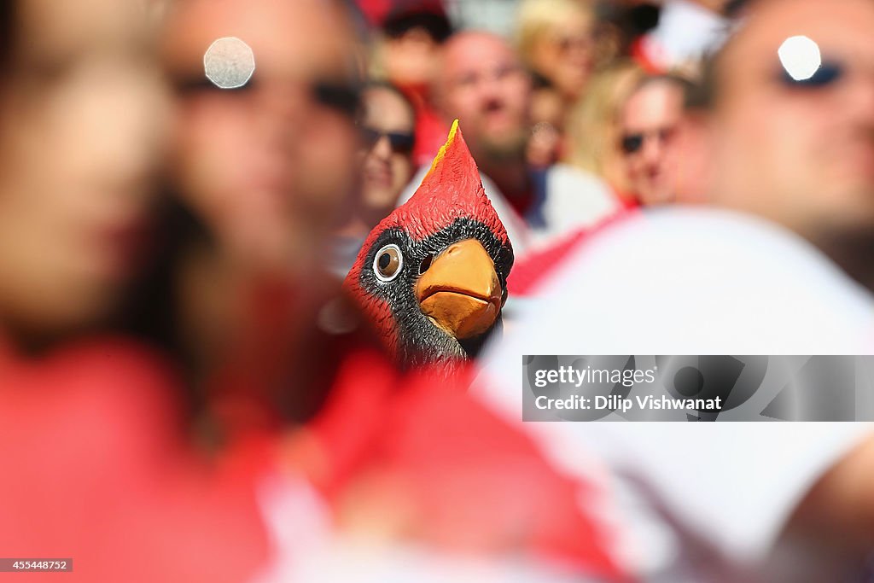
1. How much distance separates the camera from the sunglasses seen at (x=317, y=91)?
67.7 centimetres
2. What is the distance between the camera and pixel (x=234, y=274)?
67.5 centimetres
3. Tell me the distance between the camera and pixel (x=113, y=320).
66.5 centimetres
